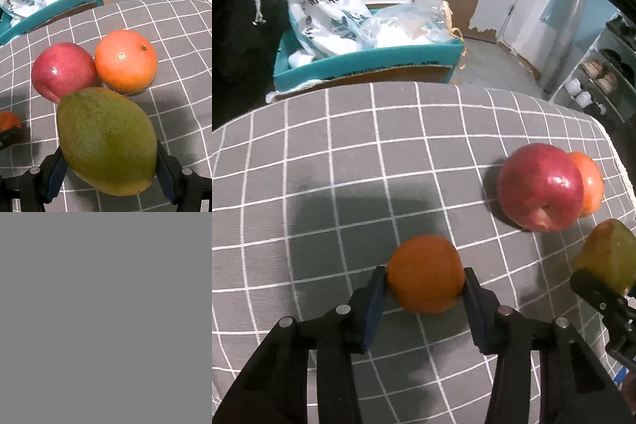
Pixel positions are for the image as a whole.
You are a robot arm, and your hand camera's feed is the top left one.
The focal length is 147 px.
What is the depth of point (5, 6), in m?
0.31
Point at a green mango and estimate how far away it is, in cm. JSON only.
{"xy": [107, 139], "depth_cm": 7.9}
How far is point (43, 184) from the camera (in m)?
0.07
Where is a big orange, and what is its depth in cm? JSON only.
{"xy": [126, 61], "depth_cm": 12.5}
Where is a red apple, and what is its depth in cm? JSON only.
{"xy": [63, 70], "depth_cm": 12.1}
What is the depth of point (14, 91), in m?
0.20
